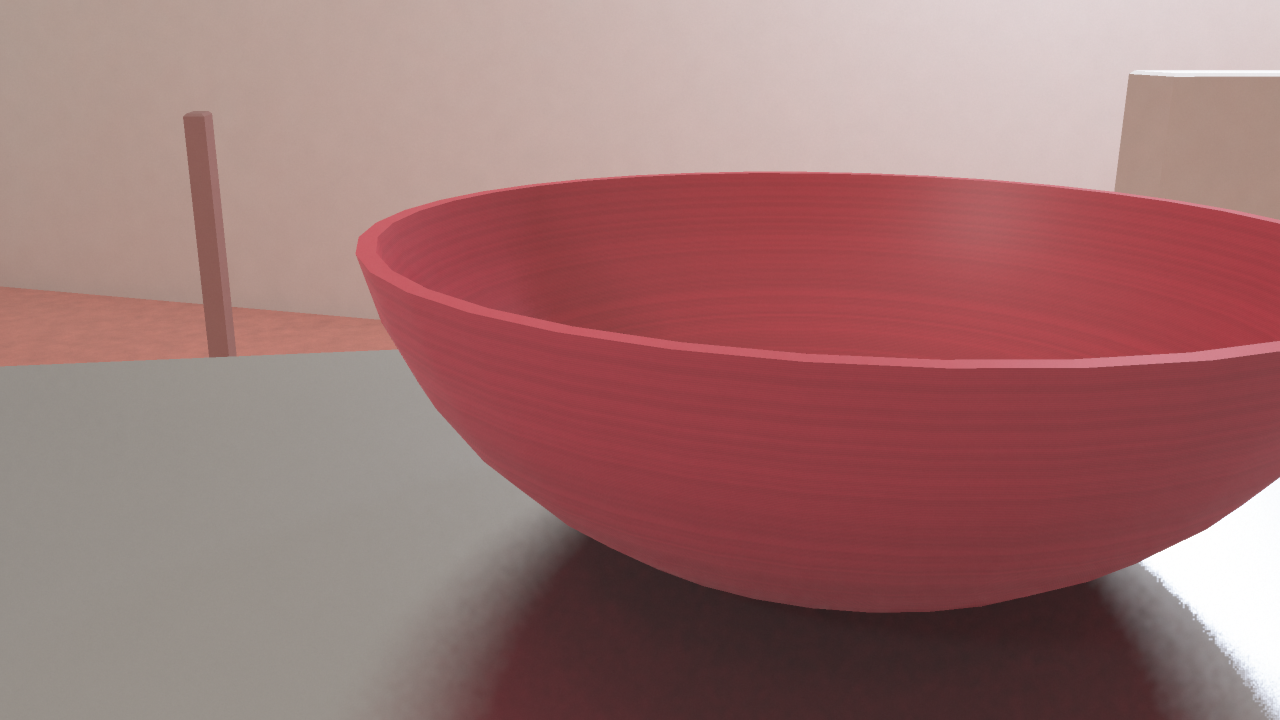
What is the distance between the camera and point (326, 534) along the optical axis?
19.2cm

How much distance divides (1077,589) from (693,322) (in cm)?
10.5

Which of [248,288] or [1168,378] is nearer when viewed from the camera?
[1168,378]

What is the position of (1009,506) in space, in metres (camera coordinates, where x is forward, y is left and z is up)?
(0.122, -0.040, -0.016)

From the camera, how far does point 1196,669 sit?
0.152 m

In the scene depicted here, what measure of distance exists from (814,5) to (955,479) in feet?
9.458

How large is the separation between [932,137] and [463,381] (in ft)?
9.342

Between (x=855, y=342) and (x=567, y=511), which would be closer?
(x=567, y=511)

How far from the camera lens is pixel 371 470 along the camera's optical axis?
22.0 centimetres

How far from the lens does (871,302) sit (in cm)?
25.4

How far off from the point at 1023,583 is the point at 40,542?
157 millimetres

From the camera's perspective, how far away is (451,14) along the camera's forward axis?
3.115m

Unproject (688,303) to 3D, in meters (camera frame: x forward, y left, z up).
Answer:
(0.252, -0.011, 0.013)

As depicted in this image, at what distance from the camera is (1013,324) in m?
0.239

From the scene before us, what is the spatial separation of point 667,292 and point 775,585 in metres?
0.117

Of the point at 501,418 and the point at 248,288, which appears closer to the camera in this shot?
the point at 501,418

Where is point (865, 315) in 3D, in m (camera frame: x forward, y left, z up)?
(0.254, -0.051, 0.010)

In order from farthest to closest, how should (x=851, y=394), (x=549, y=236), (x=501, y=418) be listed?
(x=549, y=236) > (x=501, y=418) > (x=851, y=394)

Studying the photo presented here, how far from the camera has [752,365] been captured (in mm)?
114

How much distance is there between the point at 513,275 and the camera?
0.748 feet

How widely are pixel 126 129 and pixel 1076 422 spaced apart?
3884mm

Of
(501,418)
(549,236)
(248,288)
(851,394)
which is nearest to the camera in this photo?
(851,394)

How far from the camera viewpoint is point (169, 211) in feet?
11.730
